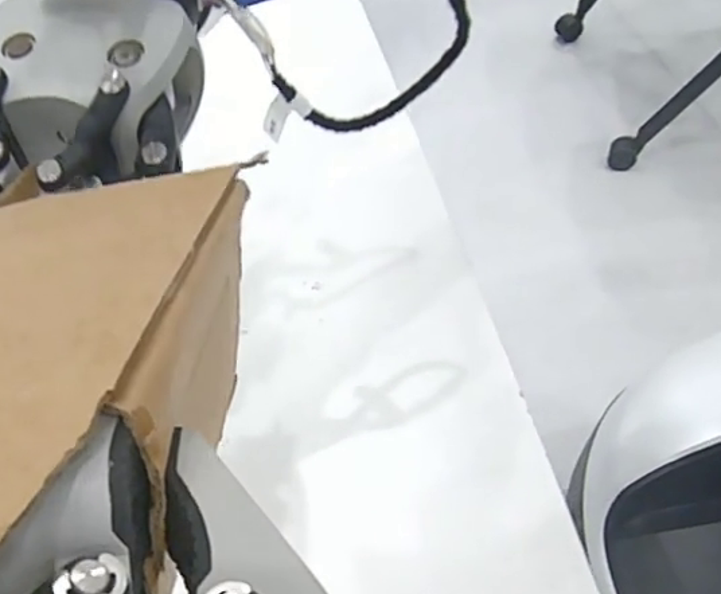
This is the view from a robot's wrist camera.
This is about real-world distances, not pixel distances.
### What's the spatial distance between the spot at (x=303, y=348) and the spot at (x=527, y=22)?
About 1.66 m.

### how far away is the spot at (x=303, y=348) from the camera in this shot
About 0.40 m.

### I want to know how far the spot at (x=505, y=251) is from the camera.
About 1.37 m.

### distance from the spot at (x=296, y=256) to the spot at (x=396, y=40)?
About 1.56 m.

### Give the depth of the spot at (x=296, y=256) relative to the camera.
About 0.46 m.

